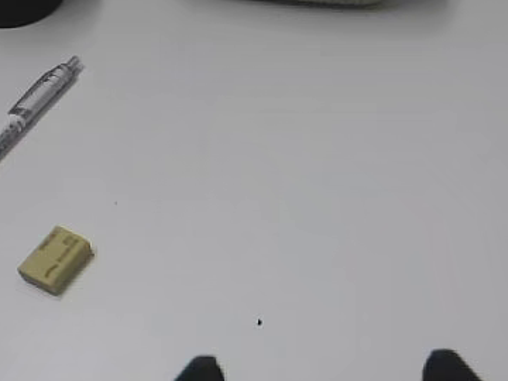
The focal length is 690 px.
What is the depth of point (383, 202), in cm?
40.4
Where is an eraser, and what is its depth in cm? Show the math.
Location: (55, 257)
Opposite edges: (35, 285), (81, 235)
Size in pixels = √((81 - 35)² + (285 - 235)²) = 68 px
True size ≈ 3.3 cm
Distance = focal length · true size / size in pixels = 690 · 3.3 / 68 = 33.5 cm
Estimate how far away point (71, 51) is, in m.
0.443
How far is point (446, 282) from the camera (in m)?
0.379
